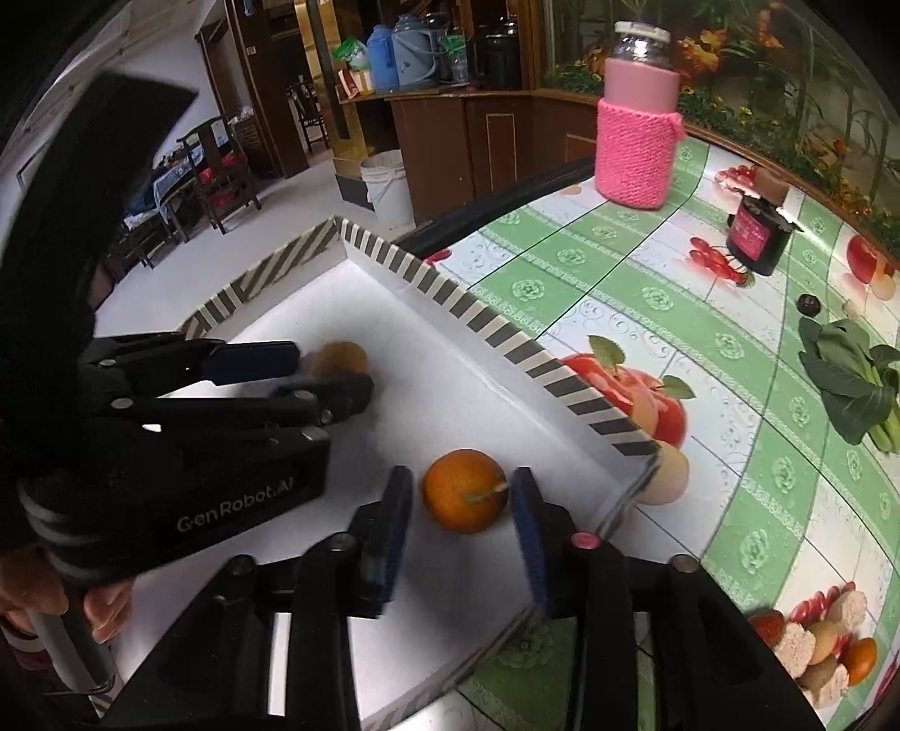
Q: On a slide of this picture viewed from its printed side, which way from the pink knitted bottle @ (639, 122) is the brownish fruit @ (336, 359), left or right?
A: left
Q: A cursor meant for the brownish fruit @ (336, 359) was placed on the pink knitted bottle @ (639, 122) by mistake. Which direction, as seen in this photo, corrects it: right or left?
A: left
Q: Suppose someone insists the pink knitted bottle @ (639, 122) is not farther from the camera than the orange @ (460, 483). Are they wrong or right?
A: wrong
